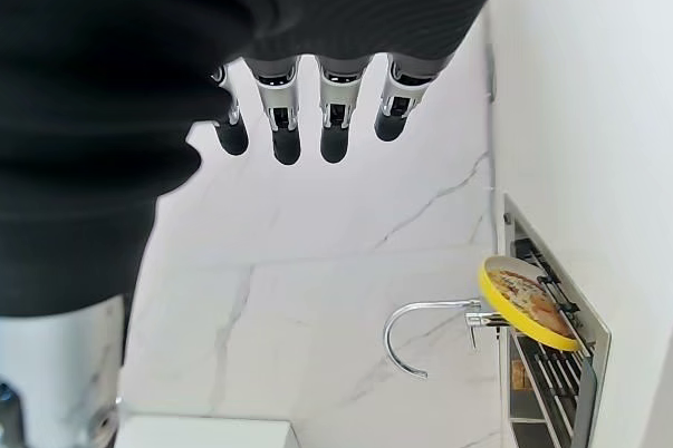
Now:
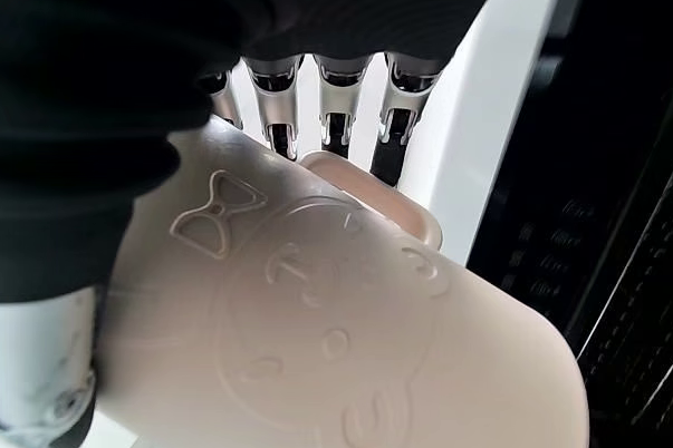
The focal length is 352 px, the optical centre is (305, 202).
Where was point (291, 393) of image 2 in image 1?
out of view
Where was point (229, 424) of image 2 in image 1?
out of view
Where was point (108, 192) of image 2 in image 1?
on the gripper
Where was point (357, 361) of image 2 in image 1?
out of view
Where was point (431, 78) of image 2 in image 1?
on the gripper
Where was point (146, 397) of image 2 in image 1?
out of view
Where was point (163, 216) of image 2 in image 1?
out of view
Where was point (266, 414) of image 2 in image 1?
out of view
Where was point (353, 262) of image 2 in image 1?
out of view
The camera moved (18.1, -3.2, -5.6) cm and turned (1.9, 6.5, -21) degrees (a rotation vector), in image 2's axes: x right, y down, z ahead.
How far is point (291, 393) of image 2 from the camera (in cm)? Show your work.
Same point in image 1: out of view, so can't triangulate
Depth: about 7.4 cm
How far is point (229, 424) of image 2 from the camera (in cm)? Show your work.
Same point in image 1: out of view, so can't triangulate
Depth: about 7.3 cm
